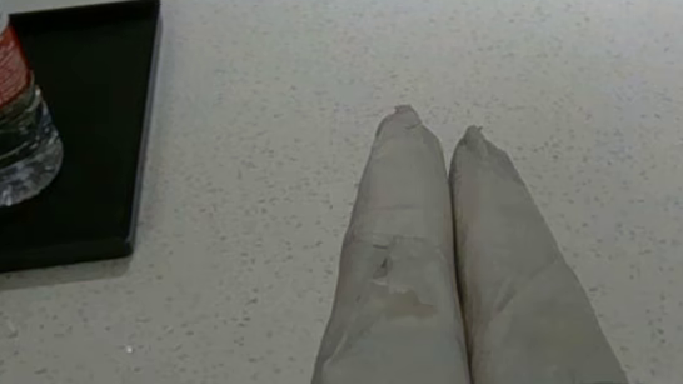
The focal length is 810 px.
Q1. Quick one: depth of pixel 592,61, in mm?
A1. 519 millimeters

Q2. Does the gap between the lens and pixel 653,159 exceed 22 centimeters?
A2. yes

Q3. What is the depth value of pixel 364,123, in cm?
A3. 49.0 centimeters

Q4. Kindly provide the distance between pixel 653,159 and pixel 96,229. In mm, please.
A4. 309 millimeters

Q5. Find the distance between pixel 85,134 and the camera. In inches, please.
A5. 19.7 inches

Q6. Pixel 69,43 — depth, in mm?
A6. 576 millimeters

